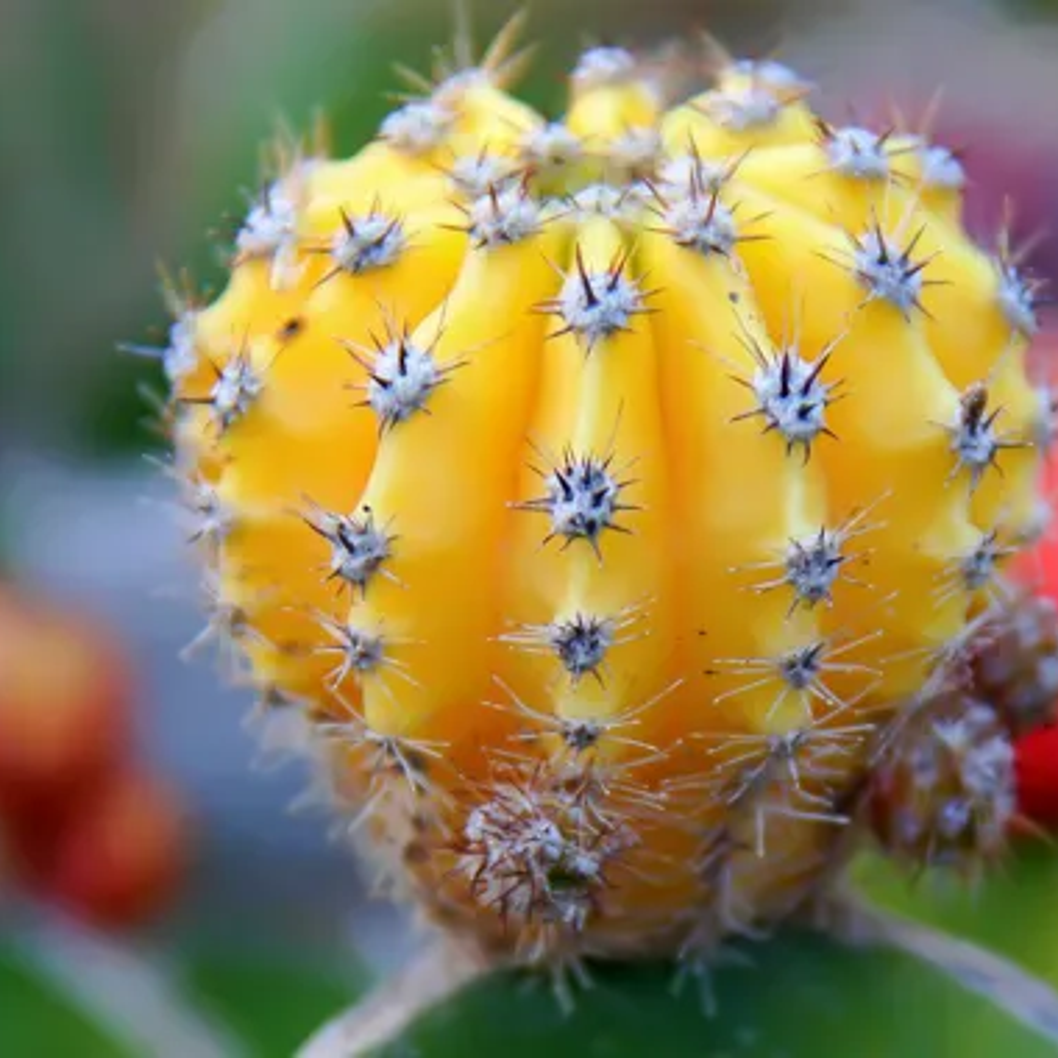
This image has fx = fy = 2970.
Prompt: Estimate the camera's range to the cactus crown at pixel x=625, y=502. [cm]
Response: 13.8

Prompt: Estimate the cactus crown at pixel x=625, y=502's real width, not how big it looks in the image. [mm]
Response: 43

